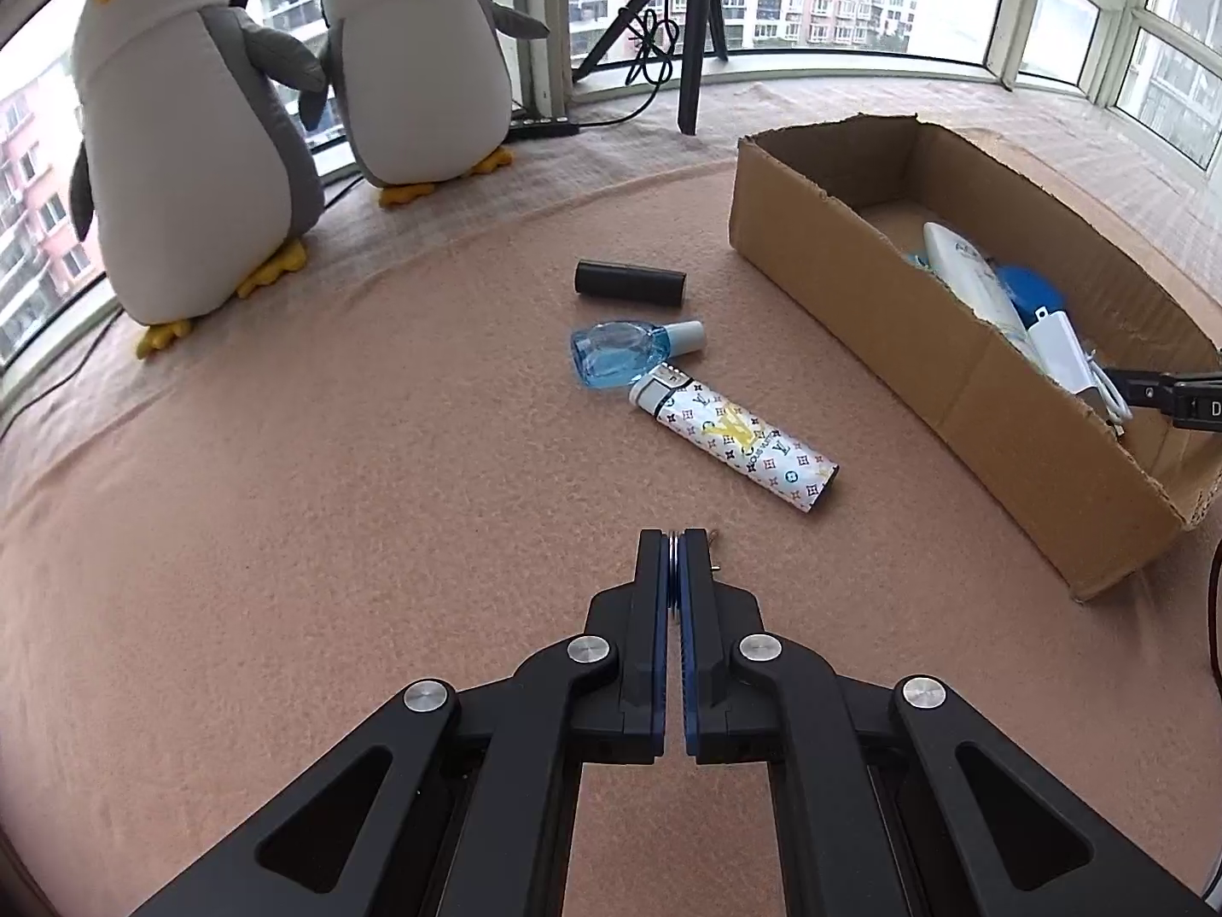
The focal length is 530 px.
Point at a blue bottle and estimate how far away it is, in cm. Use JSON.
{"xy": [619, 352], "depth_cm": 20.4}
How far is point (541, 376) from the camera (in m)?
0.213
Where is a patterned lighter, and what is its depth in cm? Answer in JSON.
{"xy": [779, 463], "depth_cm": 17.9}
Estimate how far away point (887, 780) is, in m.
0.059
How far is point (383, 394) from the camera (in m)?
0.204
